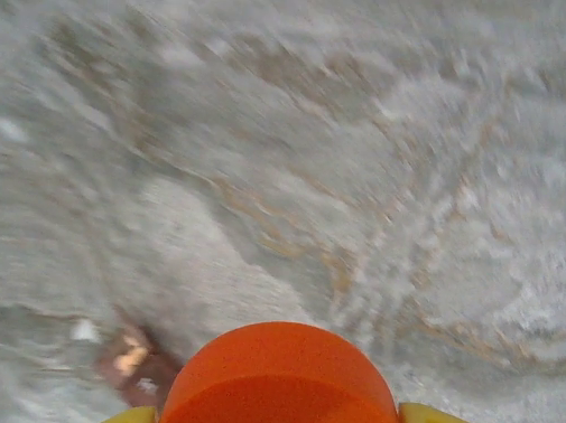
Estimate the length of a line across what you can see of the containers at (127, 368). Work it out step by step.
Real size ≈ 4.2 cm
Edges: (112, 385), (154, 341)
Apparent size = √((154 - 112)² + (385 - 341)²) = 61 px
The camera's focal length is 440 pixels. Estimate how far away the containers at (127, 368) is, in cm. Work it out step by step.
Depth = focal length × real size / apparent size = 440 × 4.2 / 61 = 30.3 cm
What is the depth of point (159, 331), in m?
0.321
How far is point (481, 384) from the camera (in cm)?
26.9
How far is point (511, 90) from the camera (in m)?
0.269
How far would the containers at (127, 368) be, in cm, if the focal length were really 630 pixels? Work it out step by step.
Depth = focal length × real size / apparent size = 630 × 4.2 / 61 = 43.4 cm
